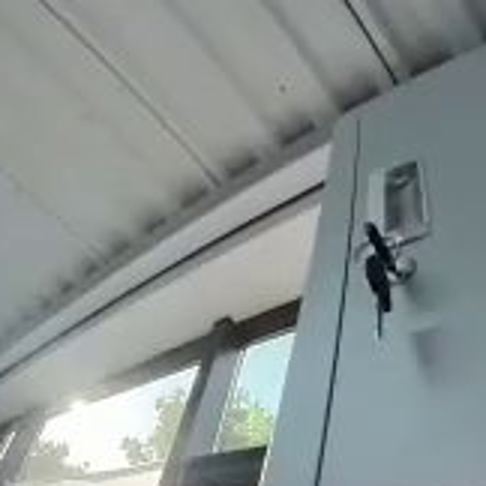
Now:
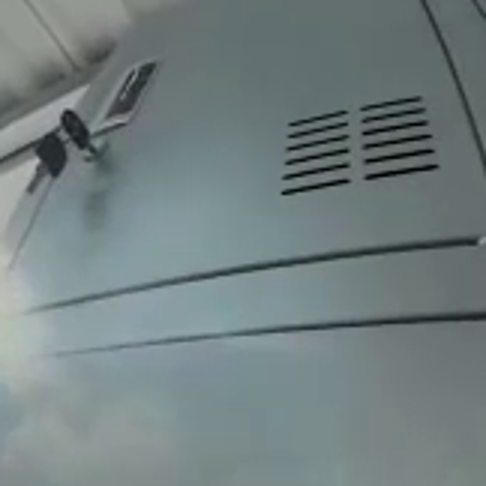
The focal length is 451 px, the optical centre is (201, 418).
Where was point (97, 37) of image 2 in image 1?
[235, 151]
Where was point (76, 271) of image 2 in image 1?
[467, 455]
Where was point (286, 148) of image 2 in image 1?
out of view
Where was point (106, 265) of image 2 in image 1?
out of view
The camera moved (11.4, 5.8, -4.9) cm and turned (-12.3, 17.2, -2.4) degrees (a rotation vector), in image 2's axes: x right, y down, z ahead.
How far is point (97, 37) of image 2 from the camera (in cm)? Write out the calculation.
Match in image 1: (235, 151)
Lens distortion: too large to triangulate
Depth by eye: about 127.5 cm
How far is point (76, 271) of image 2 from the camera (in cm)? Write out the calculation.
Match in image 1: (467, 455)
Lens distortion: too large to triangulate
Depth by eye: about 22.6 cm
